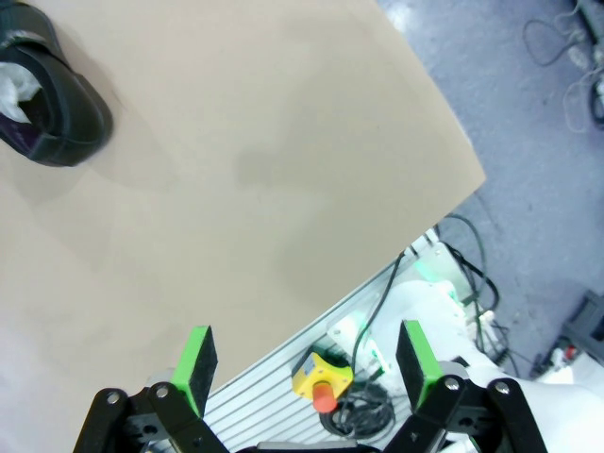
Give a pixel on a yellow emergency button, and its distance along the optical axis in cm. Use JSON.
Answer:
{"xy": [322, 383], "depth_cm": 52.7}

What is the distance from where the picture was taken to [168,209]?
0.33 meters

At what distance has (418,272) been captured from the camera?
53.3 centimetres

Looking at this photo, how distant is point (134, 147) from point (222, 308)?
0.20 meters

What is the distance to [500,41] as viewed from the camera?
111.8 cm

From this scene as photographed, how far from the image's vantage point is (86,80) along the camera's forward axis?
264mm

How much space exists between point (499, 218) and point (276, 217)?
1403mm

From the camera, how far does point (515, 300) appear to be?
1575 millimetres

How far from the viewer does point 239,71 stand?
0.29 m

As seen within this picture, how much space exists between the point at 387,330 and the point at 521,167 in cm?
126.7

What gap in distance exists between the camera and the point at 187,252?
0.34 m

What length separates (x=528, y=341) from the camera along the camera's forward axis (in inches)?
67.38

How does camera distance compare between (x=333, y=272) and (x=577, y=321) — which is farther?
(x=577, y=321)

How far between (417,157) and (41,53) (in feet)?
1.23

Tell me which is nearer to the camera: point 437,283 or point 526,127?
point 437,283

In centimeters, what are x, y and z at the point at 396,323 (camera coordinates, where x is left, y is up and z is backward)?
(-14.5, -13.6, -49.8)

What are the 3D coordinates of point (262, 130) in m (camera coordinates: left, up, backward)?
(0.036, 0.096, -0.313)
